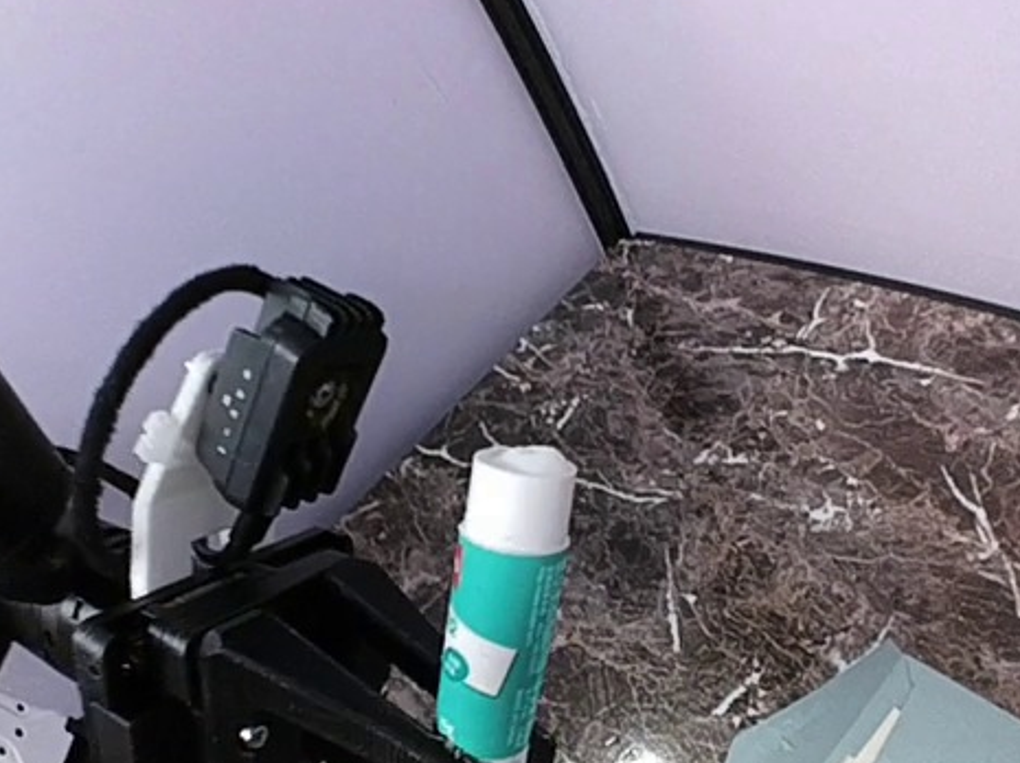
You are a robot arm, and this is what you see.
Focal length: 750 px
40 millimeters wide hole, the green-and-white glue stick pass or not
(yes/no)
Yes.
